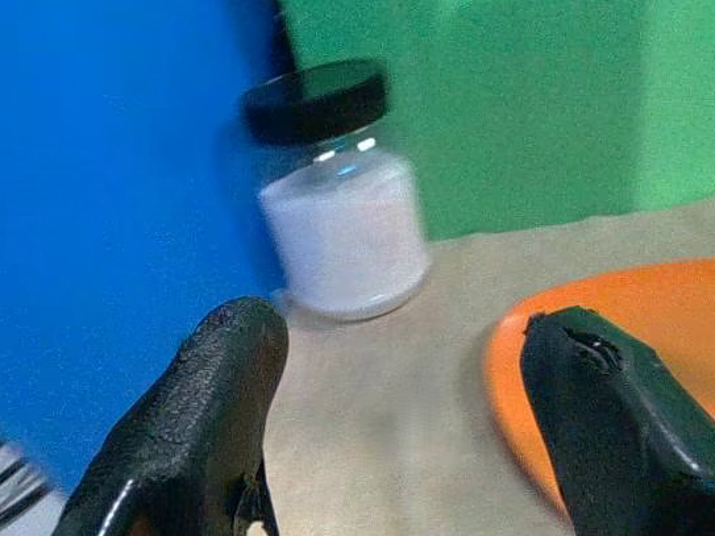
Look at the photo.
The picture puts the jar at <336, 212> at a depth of 33.5 centimetres.
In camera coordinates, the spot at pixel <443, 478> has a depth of 25.3 centimetres.
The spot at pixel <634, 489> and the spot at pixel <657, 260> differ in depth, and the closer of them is the spot at pixel <634, 489>.
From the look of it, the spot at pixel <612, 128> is 38.2 centimetres from the camera.
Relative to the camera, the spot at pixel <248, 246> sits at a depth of 35.9 centimetres.
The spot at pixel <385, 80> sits 31.7 centimetres from the camera.
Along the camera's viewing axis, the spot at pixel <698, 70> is 35.6 centimetres out.
